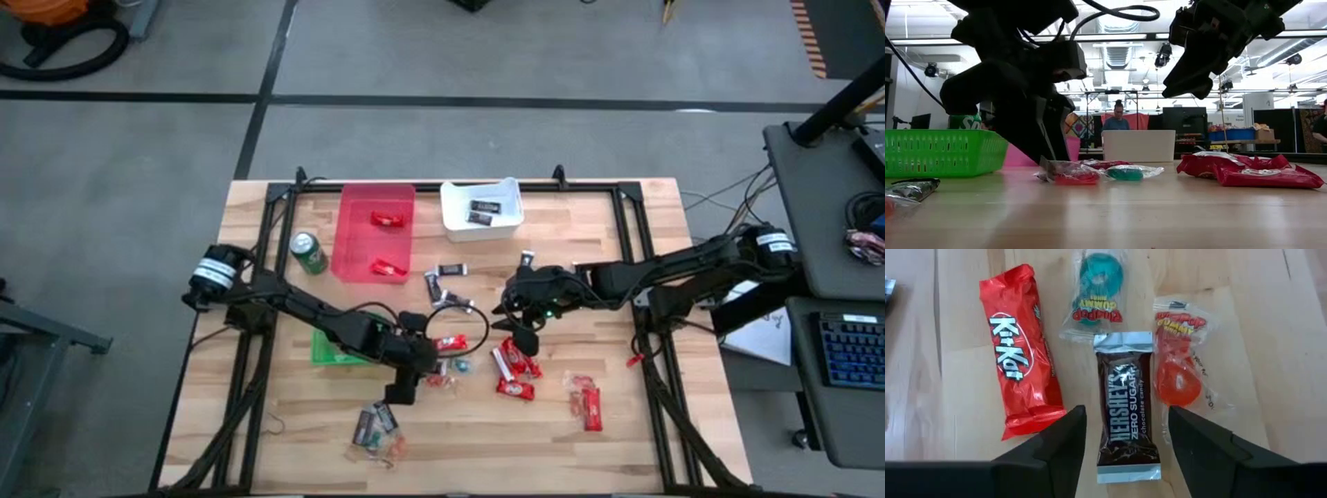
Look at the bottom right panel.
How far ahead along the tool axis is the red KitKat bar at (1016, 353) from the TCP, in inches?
0.6
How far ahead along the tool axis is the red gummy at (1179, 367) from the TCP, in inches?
0.7
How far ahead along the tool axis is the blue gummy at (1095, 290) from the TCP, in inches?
1.5
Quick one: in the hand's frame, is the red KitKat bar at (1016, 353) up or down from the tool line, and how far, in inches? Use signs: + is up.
1.1
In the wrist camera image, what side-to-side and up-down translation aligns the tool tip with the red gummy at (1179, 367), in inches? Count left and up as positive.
(-1.1, 0.7)
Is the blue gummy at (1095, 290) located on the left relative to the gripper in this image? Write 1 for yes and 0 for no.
1
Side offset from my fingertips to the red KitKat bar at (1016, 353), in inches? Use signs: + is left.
2.2
